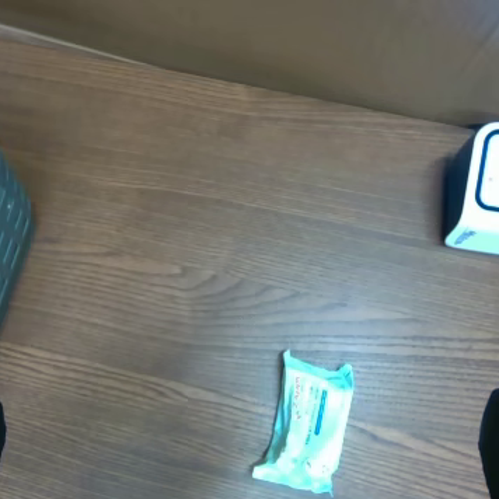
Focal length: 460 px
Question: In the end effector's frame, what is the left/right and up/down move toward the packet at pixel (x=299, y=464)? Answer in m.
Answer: Shift 0.061 m to the right and 0.296 m down.

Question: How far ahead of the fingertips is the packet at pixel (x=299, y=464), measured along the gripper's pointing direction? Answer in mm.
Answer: About 228 mm, forward only.

